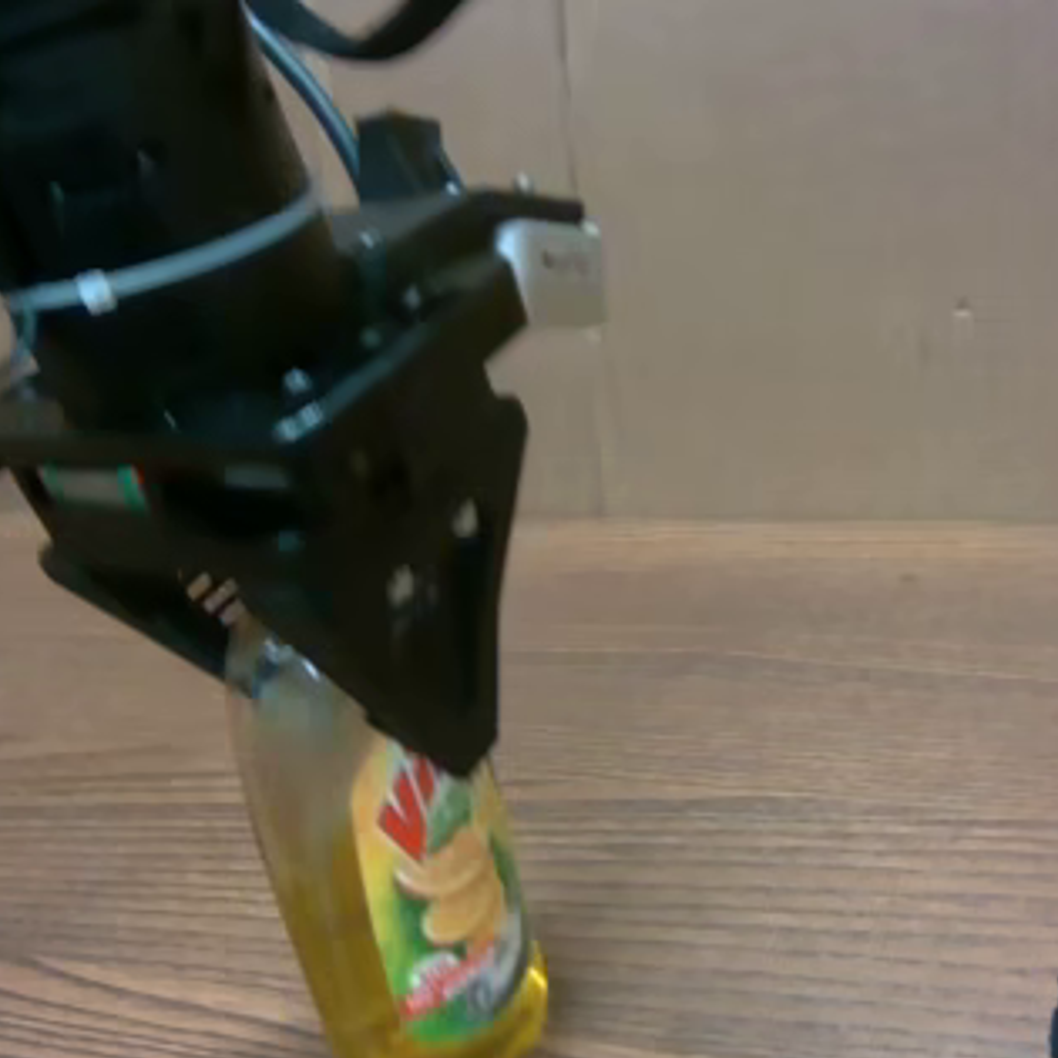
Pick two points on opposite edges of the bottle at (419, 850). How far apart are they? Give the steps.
True size ≈ 5.2 cm
Opposite edges: (278, 889), (508, 826)
Apparent size = √((508 - 278)² + (889 - 826)²) = 238 px
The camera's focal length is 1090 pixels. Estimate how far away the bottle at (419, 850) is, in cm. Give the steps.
Distance = focal length × true size / apparent size = 1090 × 5.2 / 238 = 23.8 cm
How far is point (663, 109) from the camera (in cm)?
53.7
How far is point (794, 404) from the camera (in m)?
0.587
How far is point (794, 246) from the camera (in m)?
0.550
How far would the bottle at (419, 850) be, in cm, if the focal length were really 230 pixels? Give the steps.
Distance = focal length × true size / apparent size = 230 × 5.2 / 238 = 5.0 cm
